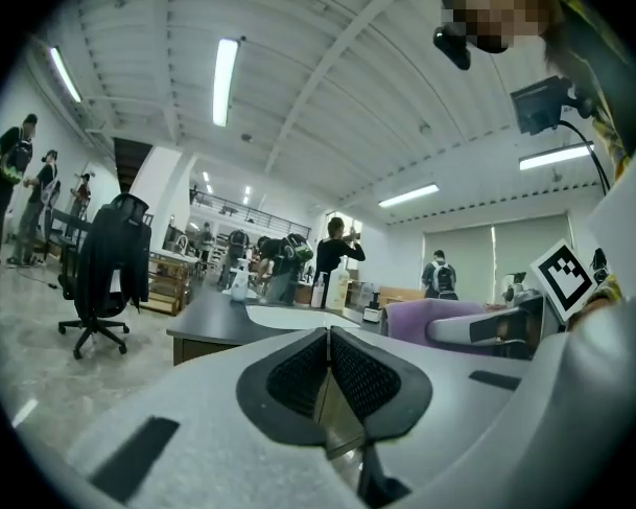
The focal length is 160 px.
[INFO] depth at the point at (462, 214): 2.76 m
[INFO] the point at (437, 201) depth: 2.76 m
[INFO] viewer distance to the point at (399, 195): 2.49 m
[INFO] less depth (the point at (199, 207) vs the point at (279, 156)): the point at (279, 156)
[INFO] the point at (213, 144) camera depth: 2.31 m
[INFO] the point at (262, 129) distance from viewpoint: 1.97 m
